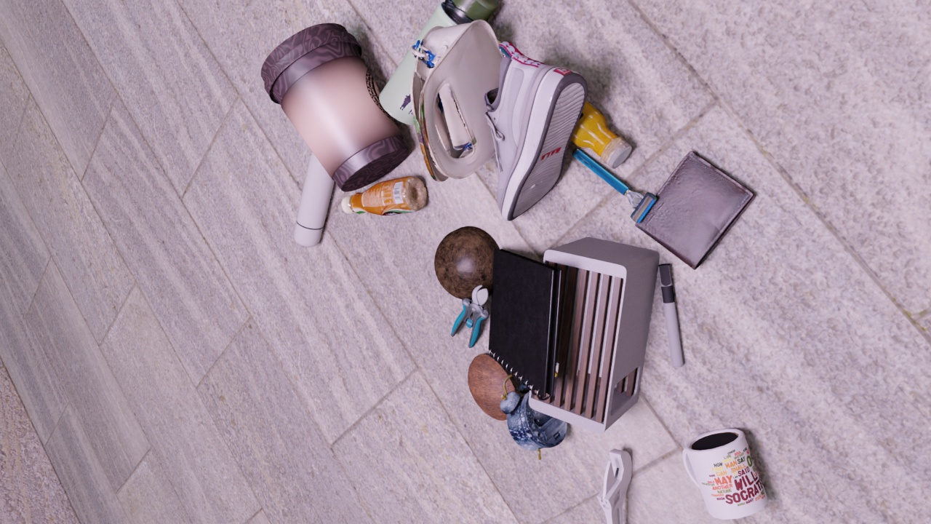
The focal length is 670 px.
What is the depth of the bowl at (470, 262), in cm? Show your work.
Edges: (465, 226), (465, 298)
True size parallel to the image plane ≈ 11.5 cm
Apparent size = 298 - 226 = 72 px
Distance from the camera = focal length · true size / apparent size = 670 · 11.5 / 72 = 107.0 cm
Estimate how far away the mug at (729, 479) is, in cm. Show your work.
Edges: (708, 432), (739, 518)
True size parallel to the image plane ≈ 12.0 cm
Apparent size = √((739 - 708)² + (518 - 432)²) = 91 px
Distance from the camera = focal length · true size / apparent size = 670 · 12.0 / 91 = 88.4 cm
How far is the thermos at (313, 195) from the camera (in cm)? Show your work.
Edges: (319, 162), (301, 245)
True size parallel to the image plane ≈ 15.7 cm
Apparent size = √((319 - 301)² + (245 - 162)²) = 85 px
Distance from the camera = focal length · true size / apparent size = 670 · 15.7 / 85 = 123.8 cm
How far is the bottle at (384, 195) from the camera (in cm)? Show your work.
Edges: (341, 204), (427, 191)
True size parallel to the image plane ≈ 14.9 cm
Apparent size = √((427 - 341)² + (204 - 191)²) = 87 px
Distance from the camera = focal length · true size / apparent size = 670 · 14.9 / 87 = 114.7 cm
